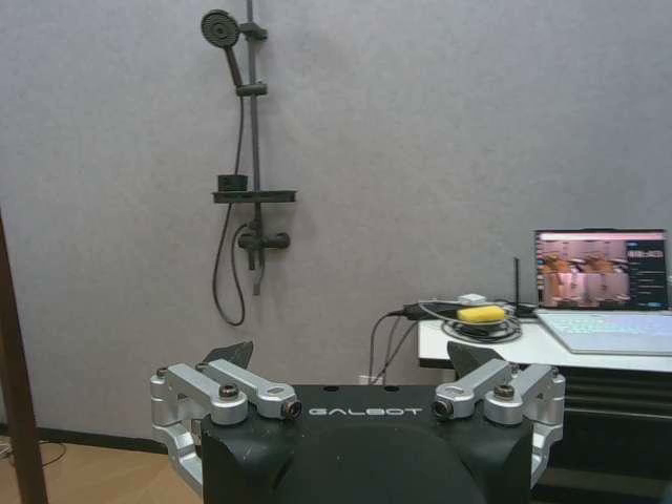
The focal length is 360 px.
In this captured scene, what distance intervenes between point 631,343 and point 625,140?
630 millimetres

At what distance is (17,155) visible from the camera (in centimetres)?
146.0

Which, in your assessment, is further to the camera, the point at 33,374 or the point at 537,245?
the point at 33,374

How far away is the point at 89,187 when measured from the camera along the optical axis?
4.629ft

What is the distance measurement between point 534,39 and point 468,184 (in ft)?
1.512

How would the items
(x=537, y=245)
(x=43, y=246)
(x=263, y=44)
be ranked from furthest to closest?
(x=43, y=246)
(x=263, y=44)
(x=537, y=245)

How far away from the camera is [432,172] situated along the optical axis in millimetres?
1173

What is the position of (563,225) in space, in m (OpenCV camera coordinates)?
(0.720, -0.083, 1.122)

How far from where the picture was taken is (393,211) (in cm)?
121.0

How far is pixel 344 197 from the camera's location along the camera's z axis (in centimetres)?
123.3

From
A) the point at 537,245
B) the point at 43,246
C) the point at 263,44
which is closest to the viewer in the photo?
the point at 537,245

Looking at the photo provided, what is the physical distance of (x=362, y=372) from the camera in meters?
1.300

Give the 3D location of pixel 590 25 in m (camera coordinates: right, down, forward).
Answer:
(0.747, -0.657, 1.045)

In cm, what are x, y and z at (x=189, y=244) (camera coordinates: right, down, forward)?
(-54.1, -2.8, 135.8)

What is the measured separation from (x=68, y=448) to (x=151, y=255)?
977 mm

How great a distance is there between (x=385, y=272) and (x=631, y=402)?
704 mm

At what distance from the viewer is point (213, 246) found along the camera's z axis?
134.1 cm

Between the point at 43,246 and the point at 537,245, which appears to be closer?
the point at 537,245

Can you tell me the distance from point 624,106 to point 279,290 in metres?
1.221

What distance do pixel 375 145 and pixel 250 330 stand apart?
2.644 feet

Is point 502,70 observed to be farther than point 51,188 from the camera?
No

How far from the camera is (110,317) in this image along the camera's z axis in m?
1.465

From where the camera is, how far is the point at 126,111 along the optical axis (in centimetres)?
134.1
